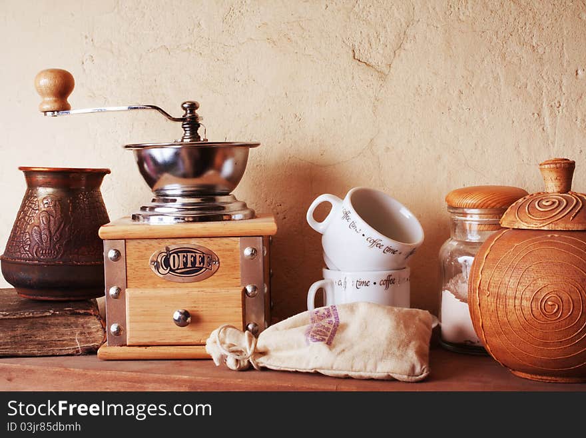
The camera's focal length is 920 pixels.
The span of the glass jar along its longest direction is 14.0 centimeters.
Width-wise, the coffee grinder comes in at 14.3 centimeters.
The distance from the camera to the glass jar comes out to 78.4 centimeters.
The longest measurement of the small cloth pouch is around 17.3 centimeters.
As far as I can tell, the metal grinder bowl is 78.1 centimeters from the camera.
